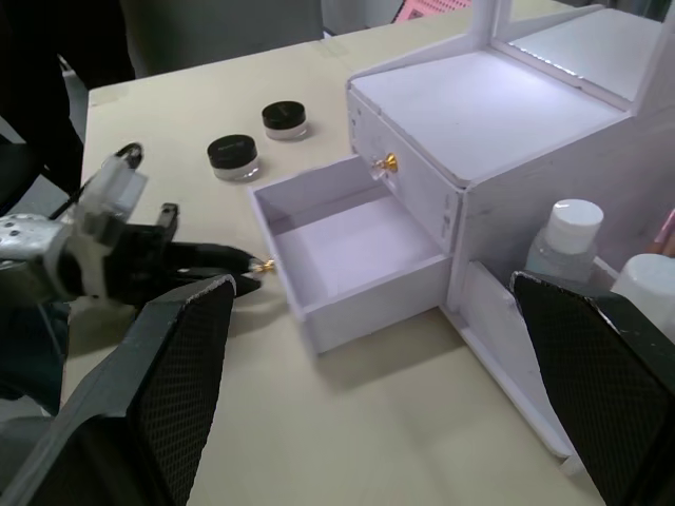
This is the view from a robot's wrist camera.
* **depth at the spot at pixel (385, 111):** 11.1in
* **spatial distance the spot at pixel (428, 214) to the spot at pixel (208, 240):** 8.3in
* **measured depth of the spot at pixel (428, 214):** 10.3in
